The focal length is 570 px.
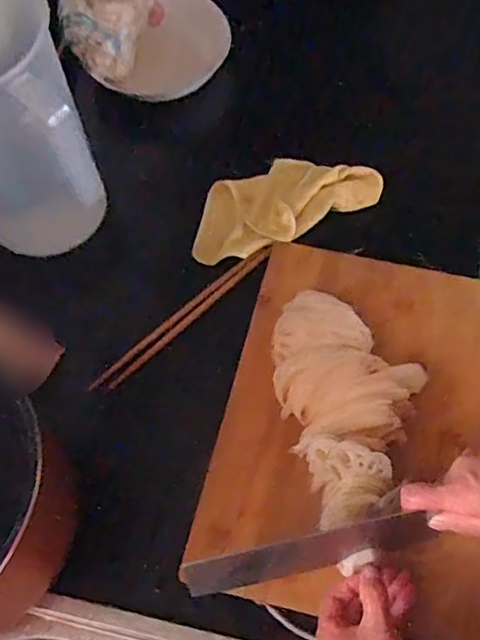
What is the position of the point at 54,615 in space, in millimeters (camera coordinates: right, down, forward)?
(-160, 253, 467)

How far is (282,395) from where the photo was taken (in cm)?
51.7

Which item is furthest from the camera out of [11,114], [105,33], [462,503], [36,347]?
[105,33]

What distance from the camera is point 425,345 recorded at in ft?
1.843

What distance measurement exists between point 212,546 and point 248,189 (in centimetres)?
38.2

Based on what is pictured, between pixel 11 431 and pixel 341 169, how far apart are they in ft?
1.423

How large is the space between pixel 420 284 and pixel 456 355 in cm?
8.5

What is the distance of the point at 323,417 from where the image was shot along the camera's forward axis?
19.56 inches

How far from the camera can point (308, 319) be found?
1.814ft

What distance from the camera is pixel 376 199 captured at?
25.80 inches

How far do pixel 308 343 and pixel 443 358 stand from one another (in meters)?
0.140

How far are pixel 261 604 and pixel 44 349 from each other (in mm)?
318

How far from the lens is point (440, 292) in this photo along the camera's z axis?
585 mm

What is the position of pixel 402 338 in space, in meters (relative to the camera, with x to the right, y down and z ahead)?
(0.165, 0.020, 0.567)

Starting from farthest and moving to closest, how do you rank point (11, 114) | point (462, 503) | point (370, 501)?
1. point (11, 114)
2. point (370, 501)
3. point (462, 503)

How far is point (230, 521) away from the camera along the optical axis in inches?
19.15

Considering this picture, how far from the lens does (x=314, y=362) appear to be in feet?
1.713

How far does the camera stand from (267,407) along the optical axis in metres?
0.521

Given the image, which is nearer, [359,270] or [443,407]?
[443,407]

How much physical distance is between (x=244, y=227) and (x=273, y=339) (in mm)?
149

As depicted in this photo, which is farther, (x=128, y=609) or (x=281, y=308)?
(x=281, y=308)

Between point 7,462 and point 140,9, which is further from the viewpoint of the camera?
point 140,9

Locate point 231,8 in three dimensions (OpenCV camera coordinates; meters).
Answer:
(-0.010, -0.531, 1.079)
